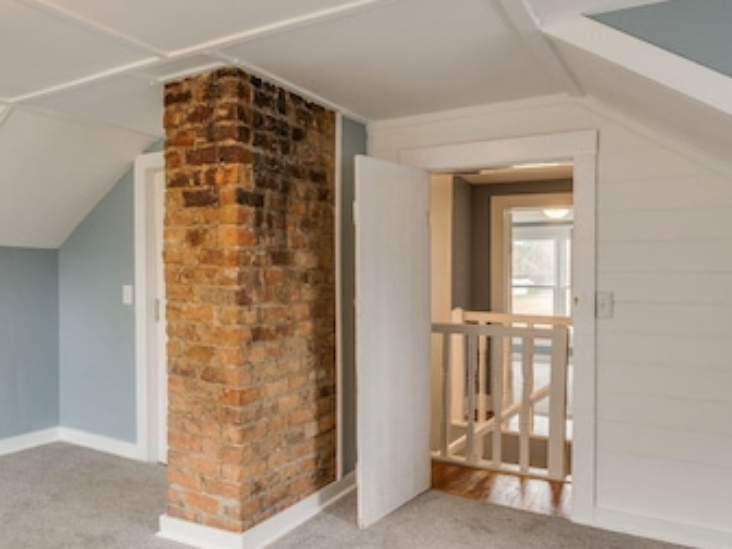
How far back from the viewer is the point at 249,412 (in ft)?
9.17

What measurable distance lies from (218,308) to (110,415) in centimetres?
198

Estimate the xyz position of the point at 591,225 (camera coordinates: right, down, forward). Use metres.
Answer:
(1.02, -0.23, 3.38)

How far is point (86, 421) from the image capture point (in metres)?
4.28

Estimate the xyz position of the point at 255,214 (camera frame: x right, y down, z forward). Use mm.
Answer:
(-496, -261, 2841)

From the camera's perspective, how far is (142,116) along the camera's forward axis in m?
3.47

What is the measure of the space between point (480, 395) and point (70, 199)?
12.7 ft

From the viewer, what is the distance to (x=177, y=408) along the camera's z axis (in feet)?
9.36

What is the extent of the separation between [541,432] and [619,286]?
3.68 m

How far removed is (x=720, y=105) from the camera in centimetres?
231

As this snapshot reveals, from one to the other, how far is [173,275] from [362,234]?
0.92 metres

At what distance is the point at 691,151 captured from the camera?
3197 mm

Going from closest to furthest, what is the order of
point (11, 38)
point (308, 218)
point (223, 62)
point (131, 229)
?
point (11, 38), point (223, 62), point (308, 218), point (131, 229)

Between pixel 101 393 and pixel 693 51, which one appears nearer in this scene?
pixel 693 51

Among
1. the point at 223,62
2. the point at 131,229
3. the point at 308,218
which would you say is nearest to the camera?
the point at 223,62

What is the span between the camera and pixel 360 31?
2.45m

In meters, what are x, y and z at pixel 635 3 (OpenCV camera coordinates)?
(0.82, -0.86, 2.33)

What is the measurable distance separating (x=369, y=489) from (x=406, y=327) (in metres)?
0.85

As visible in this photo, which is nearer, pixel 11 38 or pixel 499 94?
pixel 11 38

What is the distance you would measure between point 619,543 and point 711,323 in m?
1.05

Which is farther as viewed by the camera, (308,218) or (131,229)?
(131,229)

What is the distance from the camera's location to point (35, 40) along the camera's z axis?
2298 mm

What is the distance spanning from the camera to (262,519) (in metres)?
2.88
